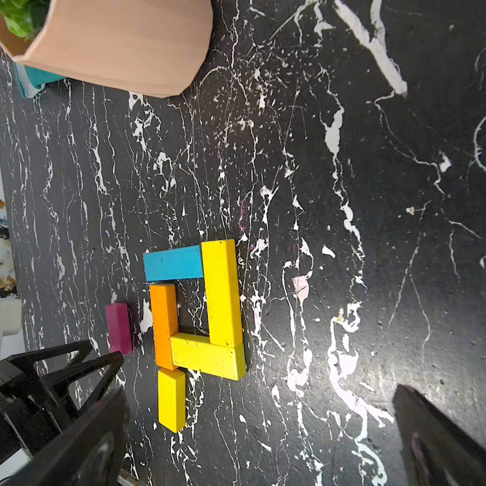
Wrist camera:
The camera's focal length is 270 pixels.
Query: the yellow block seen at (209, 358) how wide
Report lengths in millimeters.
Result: The physical width of the yellow block seen at (209, 358) comes out to 30 mm.
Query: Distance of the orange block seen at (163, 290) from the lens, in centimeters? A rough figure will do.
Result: The distance between the lens and the orange block seen at (163, 290) is 29 cm.
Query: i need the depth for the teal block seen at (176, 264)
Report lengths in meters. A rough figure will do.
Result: Measured from the camera, the teal block seen at (176, 264) is 0.28 m away.
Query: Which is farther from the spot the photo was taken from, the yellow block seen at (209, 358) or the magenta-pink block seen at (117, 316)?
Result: In this photo, of the yellow block seen at (209, 358) and the magenta-pink block seen at (117, 316), the more distant one is the magenta-pink block.
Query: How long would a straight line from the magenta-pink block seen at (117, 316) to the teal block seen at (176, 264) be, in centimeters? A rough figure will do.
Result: The straight-line distance between the magenta-pink block seen at (117, 316) and the teal block seen at (176, 264) is 14 cm.
